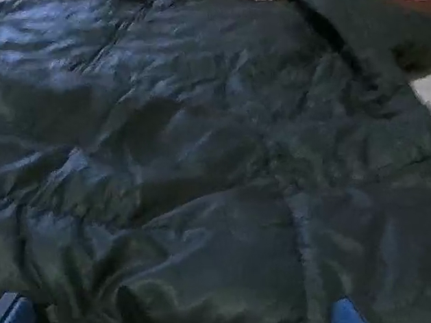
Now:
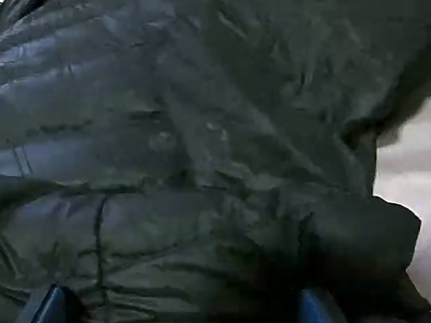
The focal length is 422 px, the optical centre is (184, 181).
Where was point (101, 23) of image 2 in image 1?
[269, 30]
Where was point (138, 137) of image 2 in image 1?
[298, 87]
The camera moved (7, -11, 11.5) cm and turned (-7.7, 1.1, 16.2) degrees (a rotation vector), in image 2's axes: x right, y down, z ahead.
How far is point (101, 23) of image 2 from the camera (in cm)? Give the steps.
Same point in image 1: (269, 30)
Lens distortion: too large to triangulate
Estimated depth ≈ 22.5 cm
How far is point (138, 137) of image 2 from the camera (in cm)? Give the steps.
Same point in image 1: (298, 87)
Lens distortion: too large to triangulate
Estimated depth ≈ 17.0 cm
